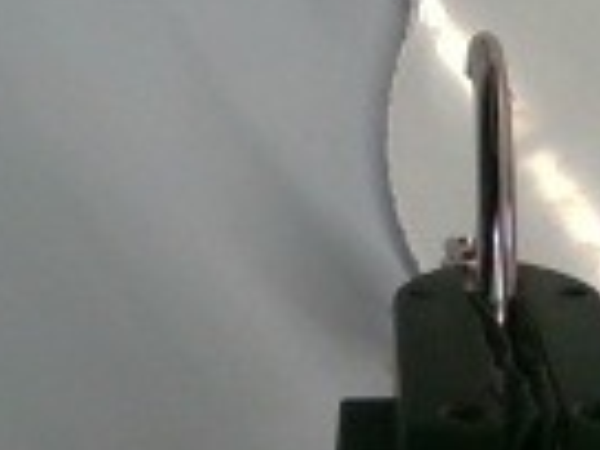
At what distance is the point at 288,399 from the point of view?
0.991 ft

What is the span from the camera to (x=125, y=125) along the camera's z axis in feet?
1.031

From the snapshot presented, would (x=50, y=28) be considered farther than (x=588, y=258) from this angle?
Yes

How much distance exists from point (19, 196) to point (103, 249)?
3.1 centimetres

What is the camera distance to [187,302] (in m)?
0.308

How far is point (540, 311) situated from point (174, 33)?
0.755 feet

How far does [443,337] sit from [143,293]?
8.66 inches

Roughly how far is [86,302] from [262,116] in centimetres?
8.1

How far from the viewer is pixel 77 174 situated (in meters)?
0.315

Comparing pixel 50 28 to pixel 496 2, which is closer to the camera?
pixel 496 2

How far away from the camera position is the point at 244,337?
0.305 meters

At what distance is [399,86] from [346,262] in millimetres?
57

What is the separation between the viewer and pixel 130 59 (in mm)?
316

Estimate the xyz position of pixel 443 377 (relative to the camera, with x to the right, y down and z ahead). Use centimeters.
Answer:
(1.4, 1.4, 8.9)

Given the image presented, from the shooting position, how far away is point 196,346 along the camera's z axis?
30.6cm

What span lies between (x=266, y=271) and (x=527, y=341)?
0.679 ft

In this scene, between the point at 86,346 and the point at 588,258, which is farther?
the point at 86,346

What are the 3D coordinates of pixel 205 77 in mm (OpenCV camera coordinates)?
(-29, -46, 313)

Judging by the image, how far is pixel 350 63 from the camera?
30.9cm

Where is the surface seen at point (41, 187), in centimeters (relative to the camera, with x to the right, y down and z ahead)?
(-8.1, -1.1, 31.5)

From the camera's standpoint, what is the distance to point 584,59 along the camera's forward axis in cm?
29.1
